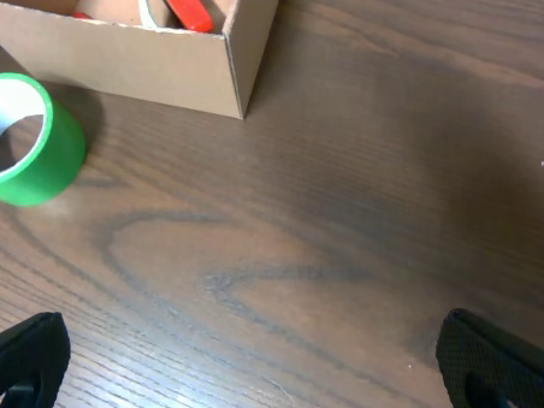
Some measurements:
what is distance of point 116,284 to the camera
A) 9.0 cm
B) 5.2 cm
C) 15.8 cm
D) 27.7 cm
D
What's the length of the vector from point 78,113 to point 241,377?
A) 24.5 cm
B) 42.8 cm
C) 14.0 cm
A
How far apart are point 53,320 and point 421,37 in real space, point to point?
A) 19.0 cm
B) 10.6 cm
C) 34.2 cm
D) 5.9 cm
C
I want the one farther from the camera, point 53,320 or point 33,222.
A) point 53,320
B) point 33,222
B
